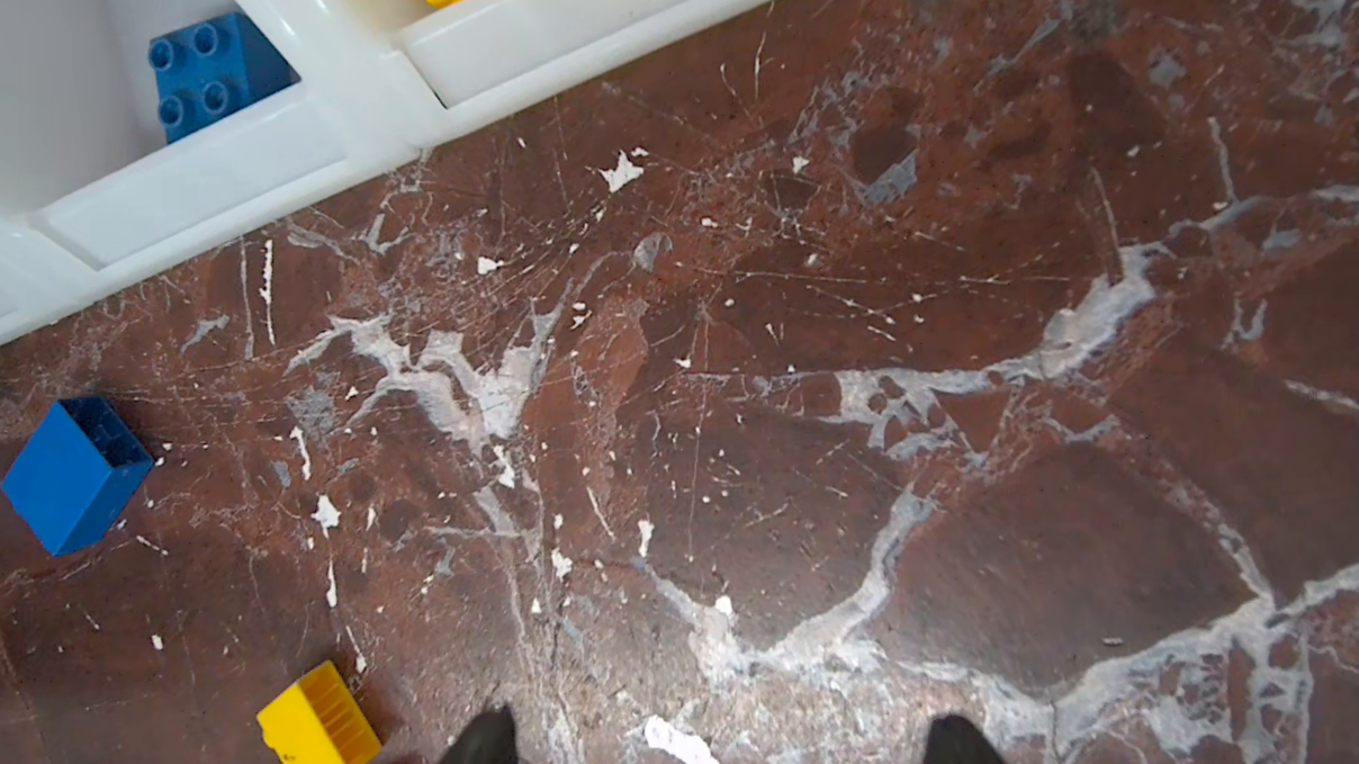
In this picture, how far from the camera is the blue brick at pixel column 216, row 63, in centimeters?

22.7

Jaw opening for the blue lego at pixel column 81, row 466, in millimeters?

37

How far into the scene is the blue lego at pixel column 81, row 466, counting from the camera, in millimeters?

251

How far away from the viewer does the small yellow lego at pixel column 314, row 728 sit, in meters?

0.233

